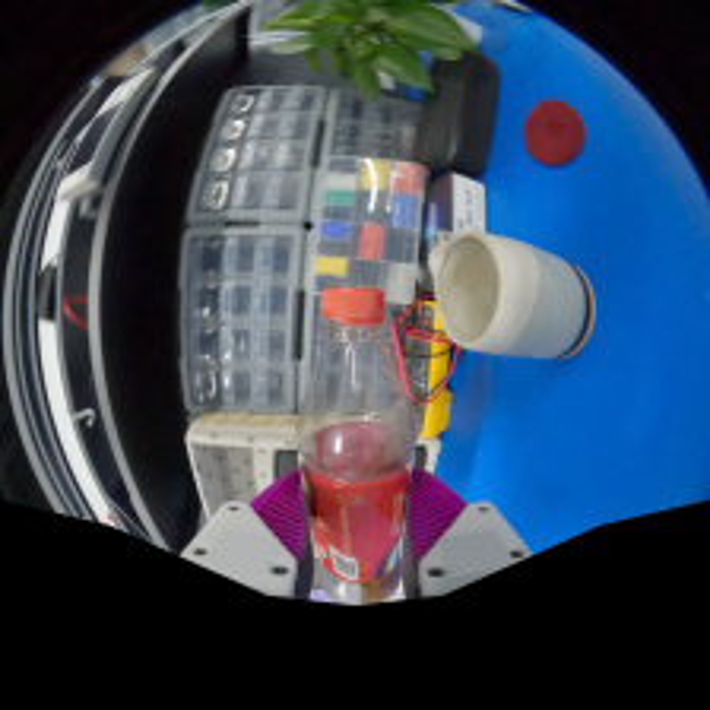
Going straight from the surface at [309, 299] to the white cup at [508, 299] covers 292 mm.
Of the two, the white cup at [508, 299] and the surface at [486, 258], the farther is the surface at [486, 258].
The surface at [359, 419] is at a depth of 95 mm.
The direct distance between the surface at [461, 480] and the surface at [505, 156] works out to 395 mm.
Measured from the camera, the surface at [505, 156] is 214 mm away.
The surface at [480, 350] sits 154 mm from the camera.
The camera's distance to the surface at [309, 299] comes out to 372 mm.
